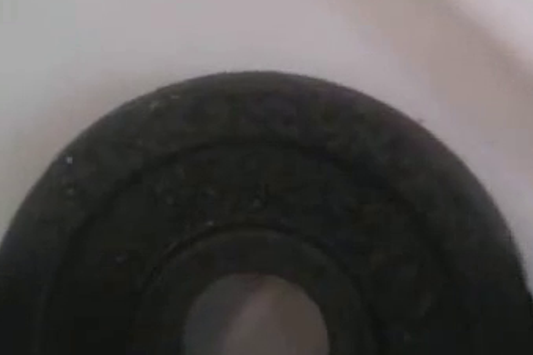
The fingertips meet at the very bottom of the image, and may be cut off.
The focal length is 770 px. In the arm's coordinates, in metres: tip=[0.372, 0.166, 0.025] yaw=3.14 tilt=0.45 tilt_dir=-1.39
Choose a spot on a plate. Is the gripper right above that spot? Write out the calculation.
Plate: at (409, 307)
Where the gripper would land: (250, 338)
Offset right in the image: about 0.024 m
Offset up in the image: about 0.008 m
Image right, in the arm's axes = (cos(yaw), sin(yaw)) = (cos(3.14), sin(3.14)) = (-1.000, 0.002)
Image up, in the arm's axes = (-sin(yaw), cos(yaw)) = (-0.002, -1.000)
Move = offset right * image right + offset up * image up = 0.024 * (-1.000, 0.002) + 0.008 * (-0.002, -1.000) = (-0.024, -0.008) m
Goal = tip + move = (0.372, 0.166) + (-0.024, -0.008) = (0.348, 0.158) m
Length of the move = sqrt((-0.024)^2 + (-0.008)^2) = 0.025 m
Lined up (within 0.02 m)? 0.025 >= 0.02, so no
